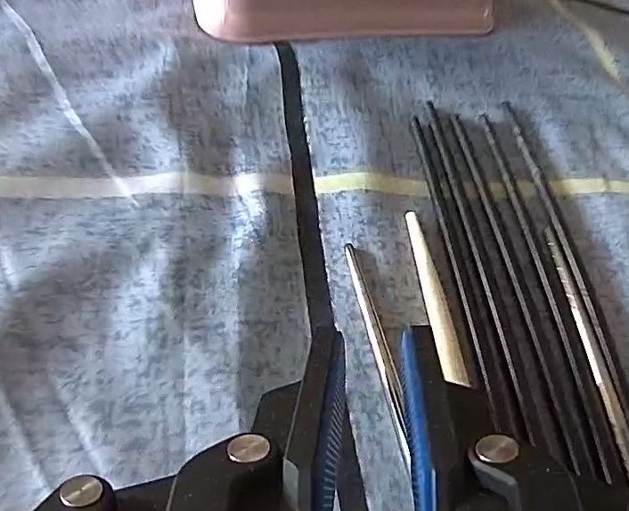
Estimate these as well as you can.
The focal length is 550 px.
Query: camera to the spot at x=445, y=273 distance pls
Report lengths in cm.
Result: about 16.4 centimetres
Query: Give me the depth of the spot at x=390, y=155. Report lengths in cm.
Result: about 18.7 centimetres
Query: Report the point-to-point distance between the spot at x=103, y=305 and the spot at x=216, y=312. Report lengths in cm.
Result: about 3.1 centimetres
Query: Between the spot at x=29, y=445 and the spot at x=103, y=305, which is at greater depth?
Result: the spot at x=103, y=305
